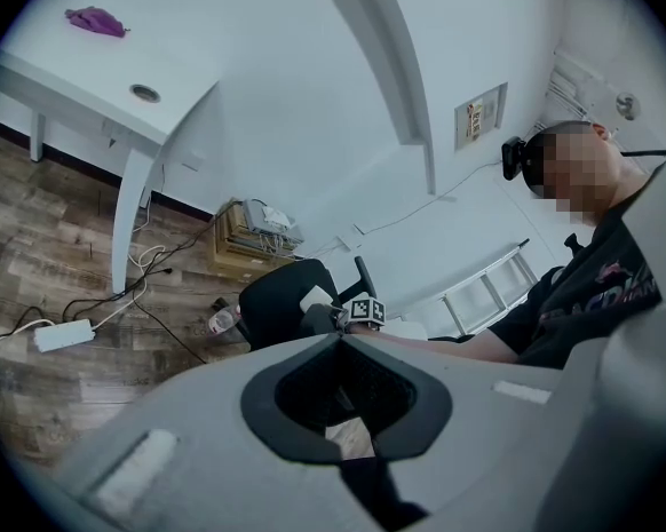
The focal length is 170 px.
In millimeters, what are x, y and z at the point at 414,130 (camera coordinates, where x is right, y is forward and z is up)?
(538, 874, 878)

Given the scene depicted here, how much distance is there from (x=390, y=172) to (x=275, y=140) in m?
0.84

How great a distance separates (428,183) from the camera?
1348 millimetres

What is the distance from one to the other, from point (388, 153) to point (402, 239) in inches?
31.09

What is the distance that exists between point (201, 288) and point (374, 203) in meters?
1.36

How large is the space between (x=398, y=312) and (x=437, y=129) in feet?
4.51

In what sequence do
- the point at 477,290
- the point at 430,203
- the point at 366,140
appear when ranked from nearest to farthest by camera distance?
the point at 366,140 → the point at 477,290 → the point at 430,203

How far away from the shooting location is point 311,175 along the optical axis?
0.98m

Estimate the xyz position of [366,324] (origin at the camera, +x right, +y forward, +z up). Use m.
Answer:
(0.088, 0.443, -0.154)

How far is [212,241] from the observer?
2.887ft

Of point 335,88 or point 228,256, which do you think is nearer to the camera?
point 335,88

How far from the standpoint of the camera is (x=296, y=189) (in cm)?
104.0

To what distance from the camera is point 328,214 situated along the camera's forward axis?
1.31 m

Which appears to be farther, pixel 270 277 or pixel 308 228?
pixel 308 228

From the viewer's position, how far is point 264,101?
52.7cm

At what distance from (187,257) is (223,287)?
0.26m

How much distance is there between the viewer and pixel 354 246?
169.3cm

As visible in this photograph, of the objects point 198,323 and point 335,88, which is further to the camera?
point 198,323

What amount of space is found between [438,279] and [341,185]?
44.50 inches

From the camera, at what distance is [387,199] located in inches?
54.95

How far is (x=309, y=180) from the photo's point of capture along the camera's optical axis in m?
1.01

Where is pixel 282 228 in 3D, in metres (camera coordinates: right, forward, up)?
(-0.311, 1.017, 0.227)

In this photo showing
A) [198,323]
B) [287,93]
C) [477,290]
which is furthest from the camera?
[477,290]
